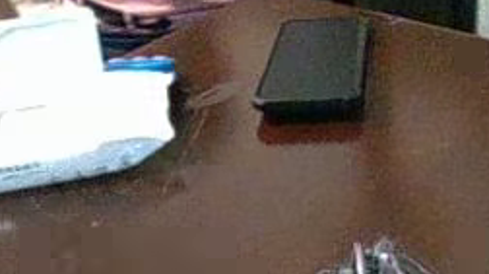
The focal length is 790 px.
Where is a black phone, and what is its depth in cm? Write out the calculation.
Location: (313, 80)
Opposite edges: (266, 68), (365, 68)
Size in the image = 365 - 266 = 99 px
Physical size ≈ 7.4 cm
Depth = focal length · physical size / size in the image = 790 · 7.4 / 99 = 59.1 cm
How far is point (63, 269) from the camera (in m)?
0.447
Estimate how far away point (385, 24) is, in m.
0.659
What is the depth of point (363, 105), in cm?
55.5
